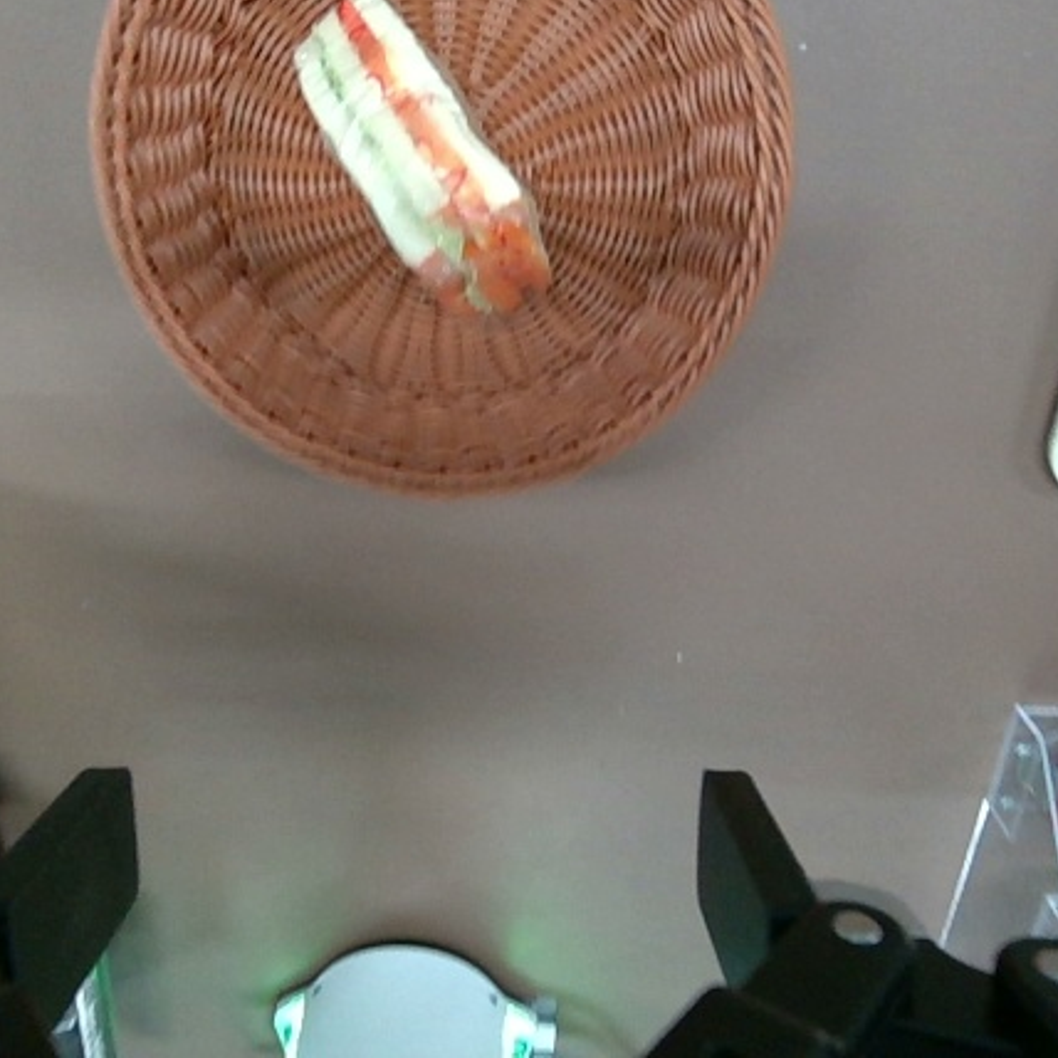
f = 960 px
Measure the sandwich at [423, 147] for me, longest side. In millimeters, please.
143

